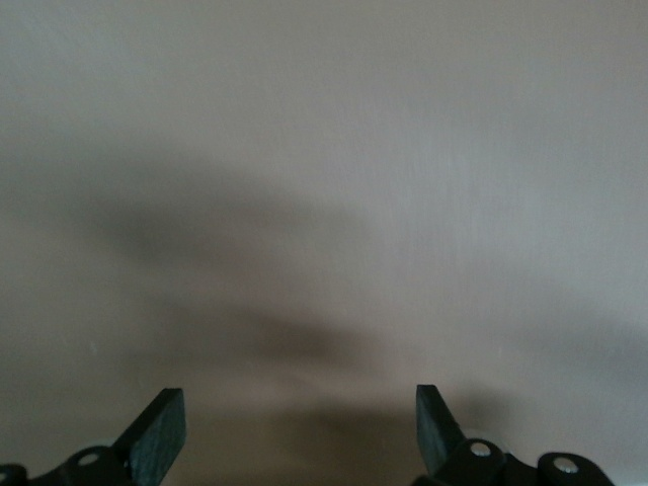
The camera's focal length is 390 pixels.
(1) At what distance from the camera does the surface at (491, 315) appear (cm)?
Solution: 21.0
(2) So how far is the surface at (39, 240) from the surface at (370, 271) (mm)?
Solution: 168
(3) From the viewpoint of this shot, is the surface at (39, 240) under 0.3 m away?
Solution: Yes.
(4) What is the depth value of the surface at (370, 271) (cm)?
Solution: 20.4
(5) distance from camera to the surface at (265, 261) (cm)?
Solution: 20.1
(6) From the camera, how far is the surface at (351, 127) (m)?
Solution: 0.193
